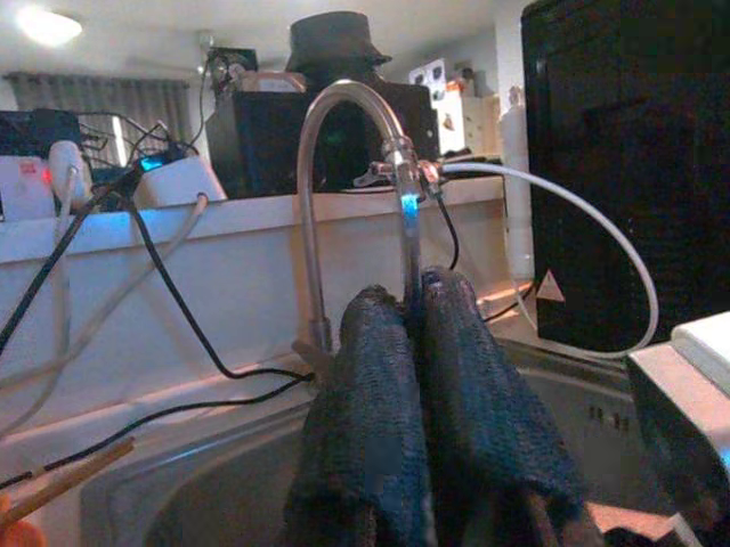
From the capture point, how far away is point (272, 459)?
441mm

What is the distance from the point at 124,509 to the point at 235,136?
43.6 cm

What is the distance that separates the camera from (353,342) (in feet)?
0.24

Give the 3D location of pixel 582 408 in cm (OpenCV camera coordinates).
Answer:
(24.0, 15.0, 51.2)

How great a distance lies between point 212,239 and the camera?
0.50 metres

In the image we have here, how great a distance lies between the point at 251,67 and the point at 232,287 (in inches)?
15.04

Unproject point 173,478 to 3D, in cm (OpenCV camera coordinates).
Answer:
(-17.2, 18.1, 40.6)

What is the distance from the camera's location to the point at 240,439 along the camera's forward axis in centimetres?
45.9

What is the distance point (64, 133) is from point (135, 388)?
26.4 cm

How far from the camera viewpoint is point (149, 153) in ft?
1.60

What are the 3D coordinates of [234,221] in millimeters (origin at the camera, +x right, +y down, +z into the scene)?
(-144, -58, 495)

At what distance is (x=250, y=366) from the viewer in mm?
537

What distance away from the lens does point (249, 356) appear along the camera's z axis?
1.763 feet

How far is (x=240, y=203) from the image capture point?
49.6 centimetres

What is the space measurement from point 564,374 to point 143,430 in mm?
471

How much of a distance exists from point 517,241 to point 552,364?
0.18 metres

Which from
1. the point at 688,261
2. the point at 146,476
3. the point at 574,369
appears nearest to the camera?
the point at 146,476

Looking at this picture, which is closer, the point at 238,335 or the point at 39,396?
the point at 39,396

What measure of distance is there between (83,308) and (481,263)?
1.834ft

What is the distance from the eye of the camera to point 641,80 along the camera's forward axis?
0.46 m

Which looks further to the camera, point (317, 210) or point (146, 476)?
point (317, 210)

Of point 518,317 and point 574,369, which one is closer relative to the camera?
point 574,369

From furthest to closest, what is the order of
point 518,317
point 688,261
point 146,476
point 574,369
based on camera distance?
1. point 518,317
2. point 574,369
3. point 688,261
4. point 146,476
